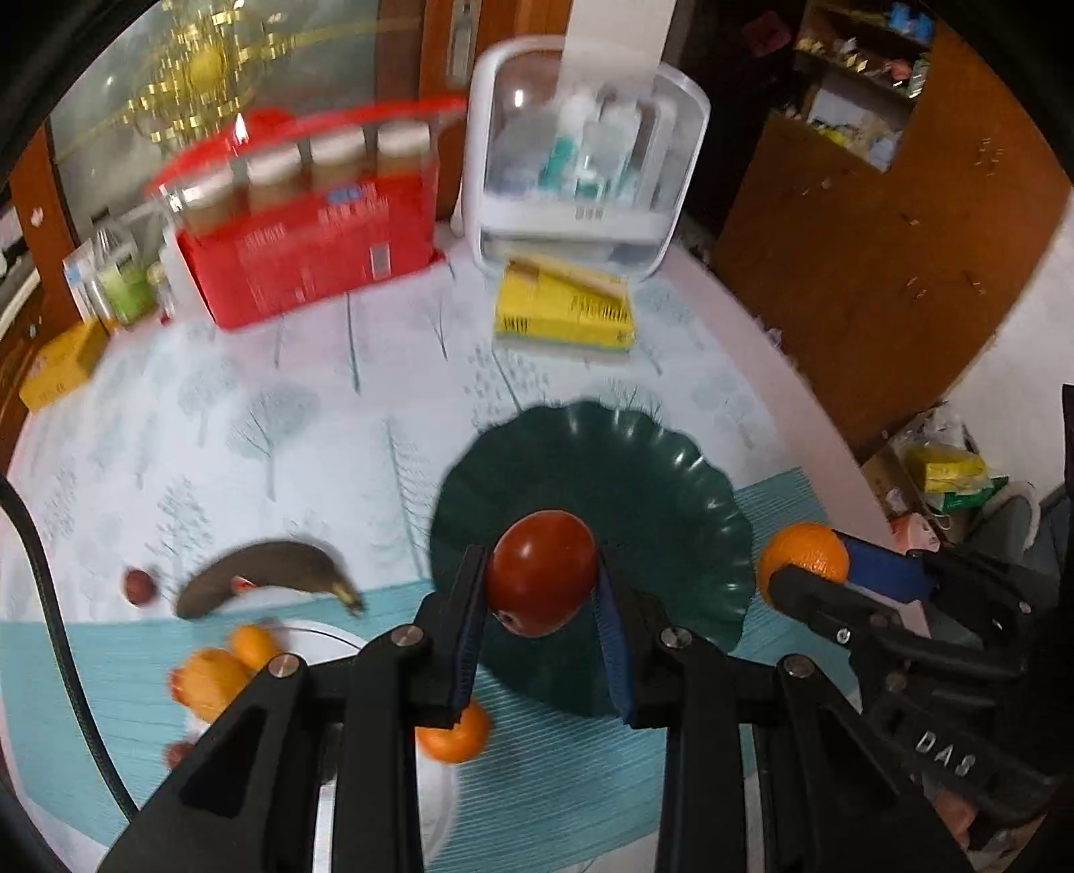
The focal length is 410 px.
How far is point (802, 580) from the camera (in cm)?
11.1
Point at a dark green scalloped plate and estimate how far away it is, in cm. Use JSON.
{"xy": [605, 464], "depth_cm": 32.8}
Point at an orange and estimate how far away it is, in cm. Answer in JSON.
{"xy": [803, 561], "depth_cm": 11.9}
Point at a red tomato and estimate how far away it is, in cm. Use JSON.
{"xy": [541, 571], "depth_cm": 9.8}
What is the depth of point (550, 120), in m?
0.370
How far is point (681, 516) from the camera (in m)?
0.310
